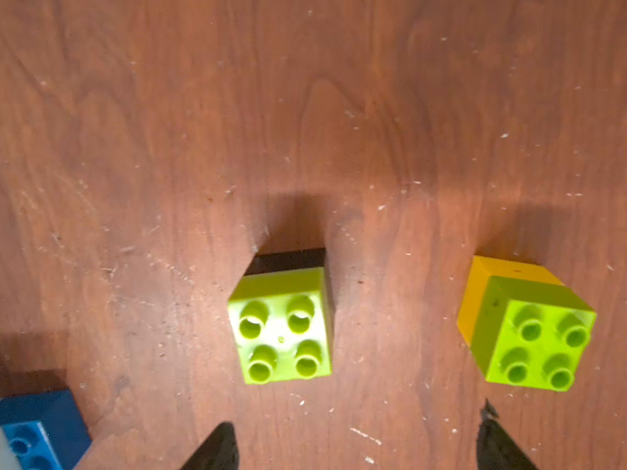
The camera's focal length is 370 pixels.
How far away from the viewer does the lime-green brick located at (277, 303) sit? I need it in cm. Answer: Close to 12.2 centimetres.
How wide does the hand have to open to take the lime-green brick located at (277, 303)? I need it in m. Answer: Best guess: 0.032 metres.
